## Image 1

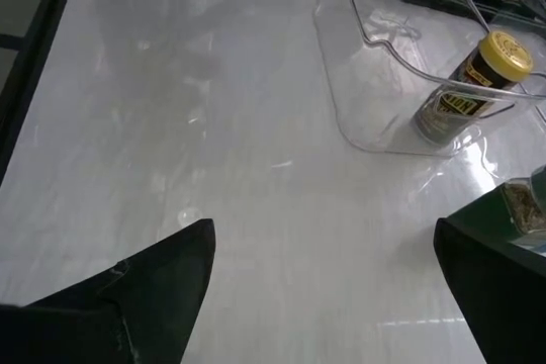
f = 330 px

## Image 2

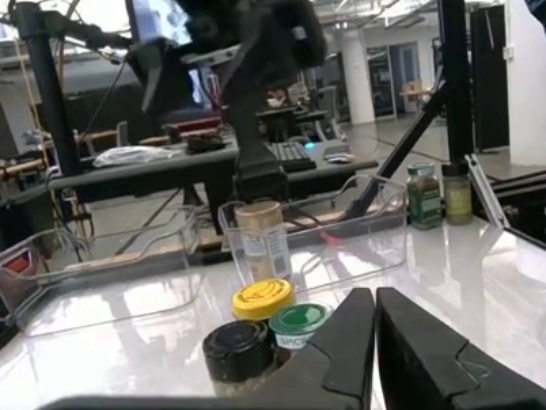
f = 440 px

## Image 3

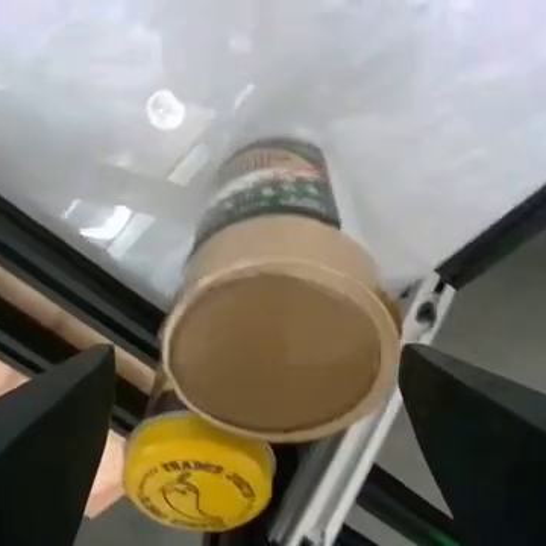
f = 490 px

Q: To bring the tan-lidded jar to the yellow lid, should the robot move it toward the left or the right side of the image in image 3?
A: left
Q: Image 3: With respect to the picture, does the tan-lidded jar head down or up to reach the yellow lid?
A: down
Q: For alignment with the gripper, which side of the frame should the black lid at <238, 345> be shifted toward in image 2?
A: right
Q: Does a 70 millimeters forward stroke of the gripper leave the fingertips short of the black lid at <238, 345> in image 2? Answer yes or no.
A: Yes.
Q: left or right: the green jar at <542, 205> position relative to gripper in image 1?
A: right
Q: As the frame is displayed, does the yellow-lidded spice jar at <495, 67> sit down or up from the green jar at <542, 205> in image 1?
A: up
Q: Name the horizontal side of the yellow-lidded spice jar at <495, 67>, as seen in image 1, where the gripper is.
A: left
